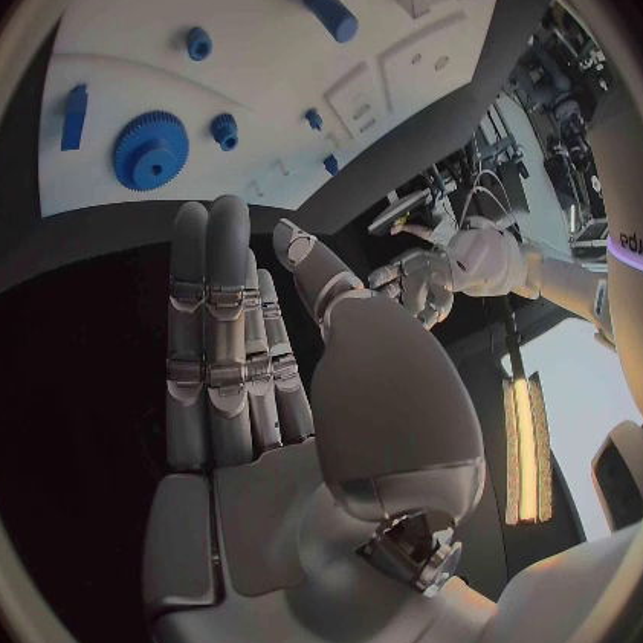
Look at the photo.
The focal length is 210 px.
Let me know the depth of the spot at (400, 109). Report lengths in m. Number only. 0.224
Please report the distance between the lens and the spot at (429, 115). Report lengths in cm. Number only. 27.2
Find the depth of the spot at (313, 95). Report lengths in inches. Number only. 6.2
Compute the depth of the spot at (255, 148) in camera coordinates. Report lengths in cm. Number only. 18.7
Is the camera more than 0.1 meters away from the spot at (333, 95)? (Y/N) Y
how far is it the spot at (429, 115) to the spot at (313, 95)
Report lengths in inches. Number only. 10.4
